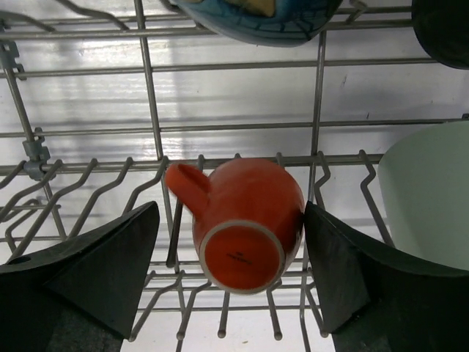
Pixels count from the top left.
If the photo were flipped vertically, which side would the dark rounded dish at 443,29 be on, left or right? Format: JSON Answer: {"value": "right"}
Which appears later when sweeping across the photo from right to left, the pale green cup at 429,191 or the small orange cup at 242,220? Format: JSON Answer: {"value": "the small orange cup"}
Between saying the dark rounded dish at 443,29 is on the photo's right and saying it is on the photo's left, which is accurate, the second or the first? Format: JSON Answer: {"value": "the first"}
